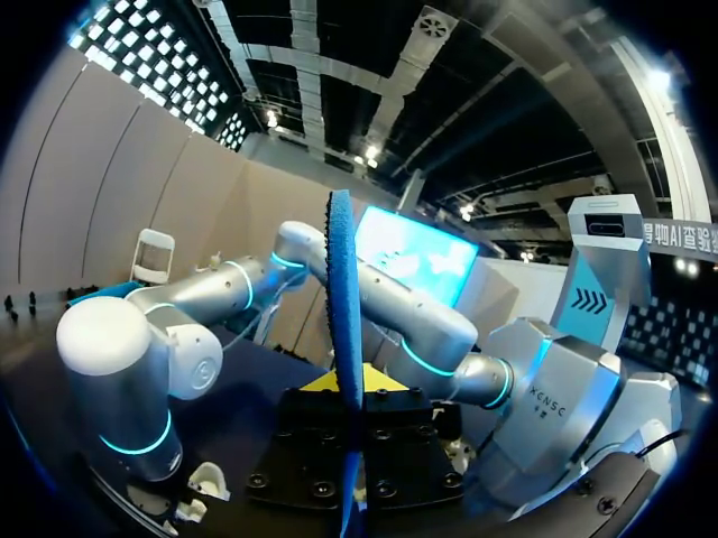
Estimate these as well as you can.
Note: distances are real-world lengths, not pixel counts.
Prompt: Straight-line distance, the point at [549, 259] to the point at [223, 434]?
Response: roughly 9.65 metres

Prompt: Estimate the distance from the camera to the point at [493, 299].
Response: roughly 2.44 metres

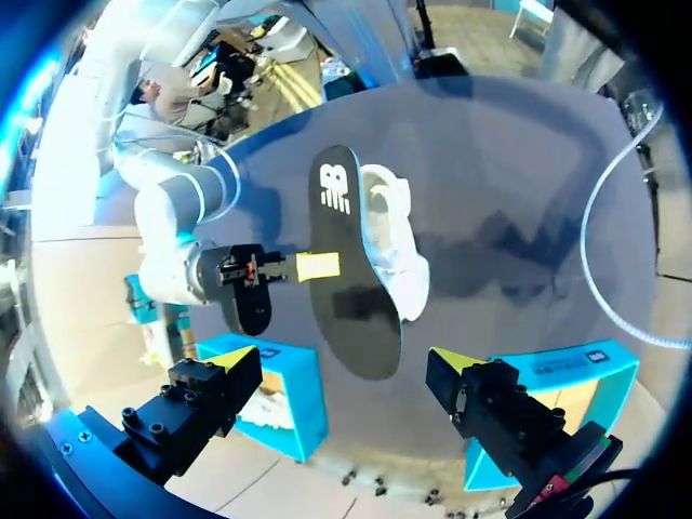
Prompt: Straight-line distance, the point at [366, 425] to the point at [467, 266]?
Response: roughly 0.47 metres

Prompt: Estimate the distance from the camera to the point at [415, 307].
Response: roughly 0.39 metres

